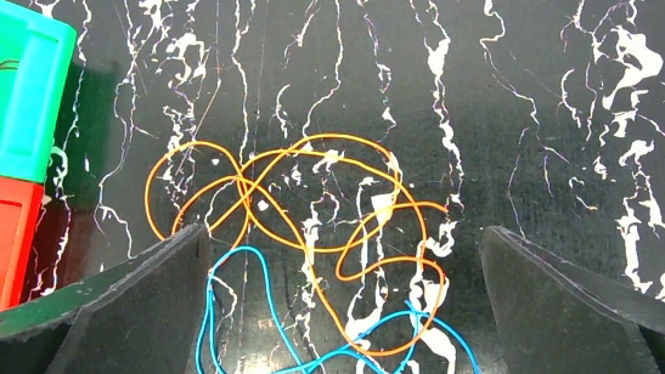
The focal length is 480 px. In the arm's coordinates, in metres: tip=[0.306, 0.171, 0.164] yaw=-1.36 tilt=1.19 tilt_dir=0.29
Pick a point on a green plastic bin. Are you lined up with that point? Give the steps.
Green plastic bin: at (11, 129)
Where the gripper would land if lowered straight down: (396, 282)
Gap right in the image ≈ -0.249 m
Gap up in the image ≈ 0.100 m
Image right, in the arm's axes = (cos(yaw), sin(yaw)) = (cos(-1.36), sin(-1.36)) = (0.209, -0.978)
Image up, in the arm's axes = (-sin(yaw), cos(yaw)) = (0.978, 0.209)
Move = gap right · image right + gap up · image up = -0.249 · (0.209, -0.978) + 0.100 · (0.978, 0.209) = (0.046, 0.264) m
Target = tip + move = (0.306, 0.171) + (0.046, 0.264) = (0.352, 0.435) m
Distance to move = √(0.046² + 0.264²) = 0.268 m
Lined up (within 0.02 m)? 0.268 ≥ 0.02, so no
